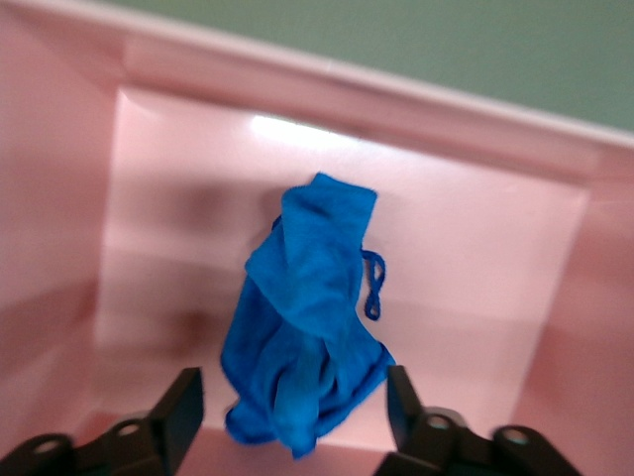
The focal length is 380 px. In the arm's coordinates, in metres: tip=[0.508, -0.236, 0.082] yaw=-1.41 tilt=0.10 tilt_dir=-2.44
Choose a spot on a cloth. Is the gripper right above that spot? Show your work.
Cloth: pixel (300, 361)
Spot straight below the gripper: (294, 339)
Offset right in the image ~ 0.003 m
Offset up in the image ~ -0.011 m
Image right, in the arm's axes = (cos(yaw), sin(yaw)) = (cos(-1.41), sin(-1.41)) = (0.160, -0.987)
Image up, in the arm's axes = (-sin(yaw), cos(yaw)) = (0.987, 0.160)
Move = offset right * image right + offset up * image up = 0.003 * (0.160, -0.987) + (-0.011) * (0.987, 0.160) = (-0.010, -0.005) m
Target = tip + move = (0.508, -0.236) + (-0.010, -0.005) = (0.498, -0.241) m
Length of the move = sqrt((-0.010)**2 + (-0.005)**2) = 0.011 m
Lined up (within 0.02 m)? 0.011 < 0.02, so yes
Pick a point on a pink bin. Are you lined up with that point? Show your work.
Pink bin: pixel (157, 136)
Spot straight below the gripper: (294, 339)
Offset right in the image ~ -0.077 m
Offset up in the image ~ 0.107 m
Image right, in the arm's axes = (cos(yaw), sin(yaw)) = (cos(-1.41), sin(-1.41)) = (0.160, -0.987)
Image up, in the arm's axes = (-sin(yaw), cos(yaw)) = (0.987, 0.160)
Move = offset right * image right + offset up * image up = -0.077 * (0.160, -0.987) + 0.107 * (0.987, 0.160) = (0.093, 0.093) m
Target = tip + move = (0.508, -0.236) + (0.093, 0.093) = (0.601, -0.143) m
Length of the move = sqrt(0.093**2 + 0.093**2) = 0.132 m
Lined up (within 0.02 m)? 0.132 >= 0.02, so no
